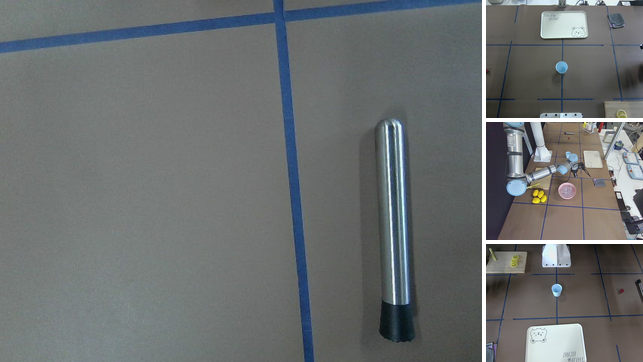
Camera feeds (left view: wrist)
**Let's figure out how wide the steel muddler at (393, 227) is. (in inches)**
My estimate is 1.1 in.

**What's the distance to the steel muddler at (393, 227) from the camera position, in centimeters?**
Roughly 32.6 cm from the viewpoint.

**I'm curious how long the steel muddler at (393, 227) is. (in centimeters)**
Roughly 20.8 cm at its longest.

